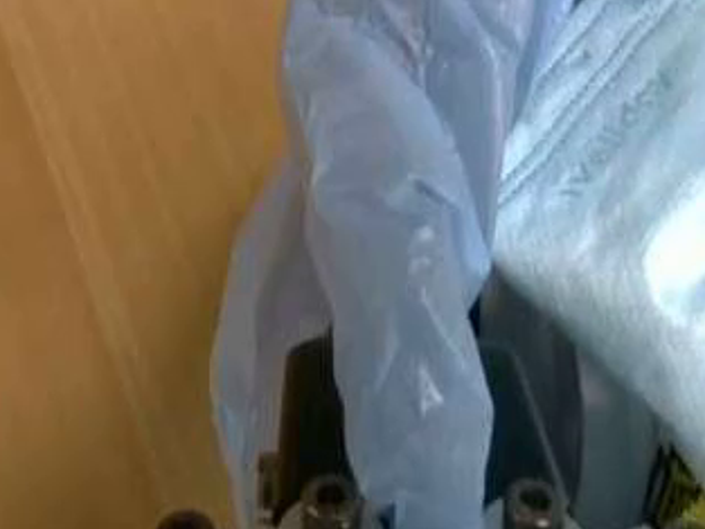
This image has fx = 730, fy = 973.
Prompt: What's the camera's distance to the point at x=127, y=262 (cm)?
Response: 34.8 centimeters.

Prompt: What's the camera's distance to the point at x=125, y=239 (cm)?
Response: 35.1 centimeters.

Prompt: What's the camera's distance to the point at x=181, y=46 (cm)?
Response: 38.9 centimeters.

